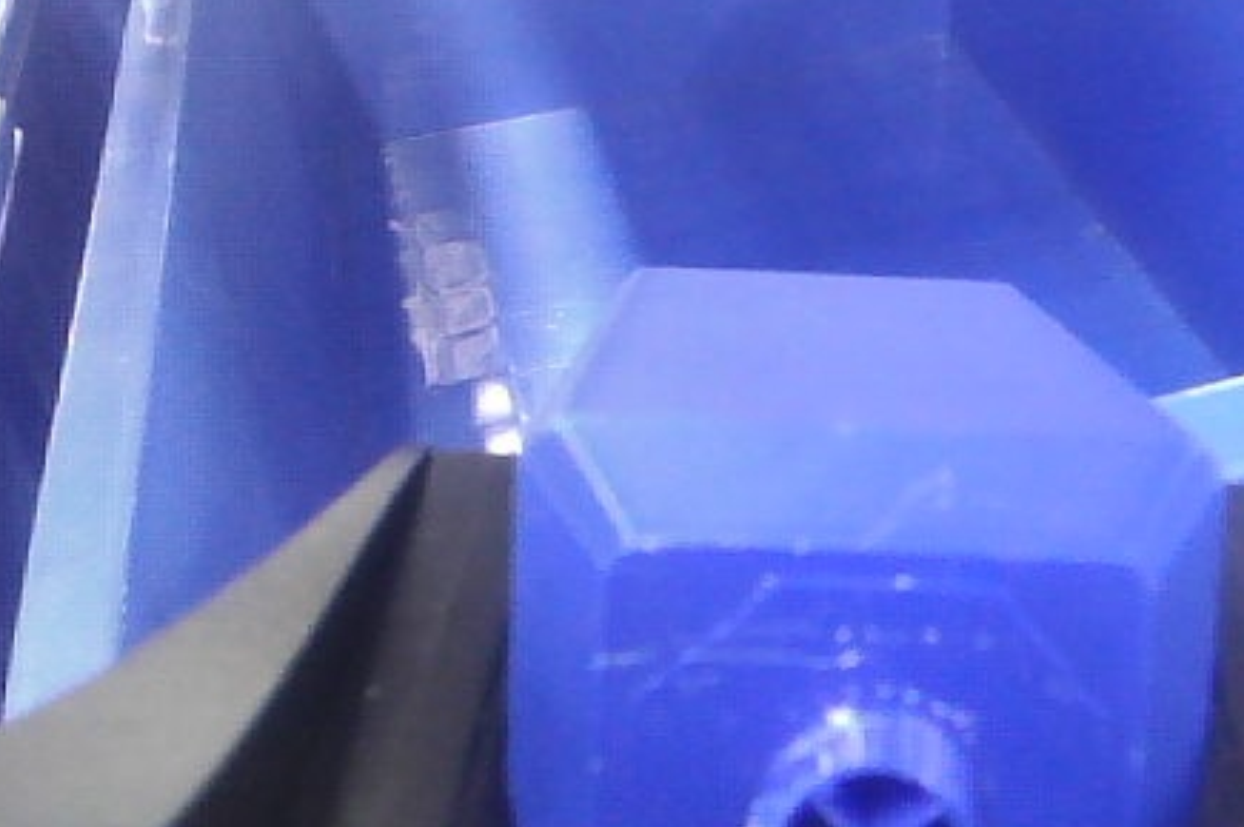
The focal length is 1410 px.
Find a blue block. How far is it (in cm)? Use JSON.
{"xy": [865, 577], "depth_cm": 7.5}
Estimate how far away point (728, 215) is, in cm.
61.5
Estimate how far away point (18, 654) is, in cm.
23.1
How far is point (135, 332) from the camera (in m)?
0.30
